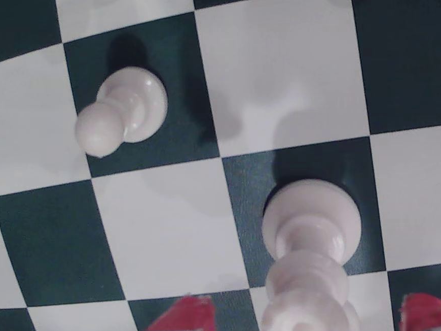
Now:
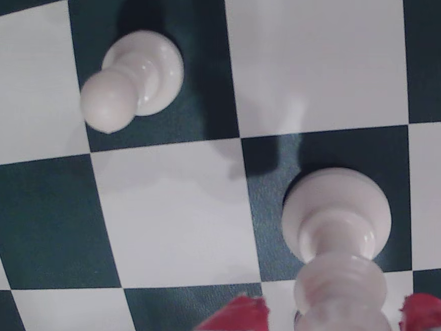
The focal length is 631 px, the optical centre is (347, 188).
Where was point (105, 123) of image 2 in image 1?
[96, 149]
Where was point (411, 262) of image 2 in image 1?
[385, 263]
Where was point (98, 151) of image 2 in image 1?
[97, 176]
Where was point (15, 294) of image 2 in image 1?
[31, 311]
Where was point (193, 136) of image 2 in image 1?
[180, 159]
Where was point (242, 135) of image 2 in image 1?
[222, 155]
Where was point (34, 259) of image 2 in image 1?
[47, 277]
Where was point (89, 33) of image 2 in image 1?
[84, 72]
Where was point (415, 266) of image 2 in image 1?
[389, 267]
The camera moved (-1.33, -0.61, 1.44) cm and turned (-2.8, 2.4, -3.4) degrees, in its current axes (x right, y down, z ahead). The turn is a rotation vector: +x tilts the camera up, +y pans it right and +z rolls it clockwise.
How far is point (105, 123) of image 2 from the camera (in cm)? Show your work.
Same point in image 1: (96, 149)
Lens distortion: too large to triangulate
Estimated depth ≈ 10.6 cm
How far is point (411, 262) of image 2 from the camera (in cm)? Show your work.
Same point in image 1: (385, 263)
Lens distortion: small
Without the rotation = (385, 263) rotated by (2.8, -2.4, 3.4) degrees = (355, 233)
Disparity in x = 355 − 411 = -56 px
Pixels from centre = 355 − 347 = 8 px
Depth = (focal length × move right − pixels from centre × move ahead) / disparity = (631 × (-1.33) − 8 × 1.44) / (-56) = (-839.23 − 11.52) / (-56) = -850.75 / (-56) = 15.2 cm
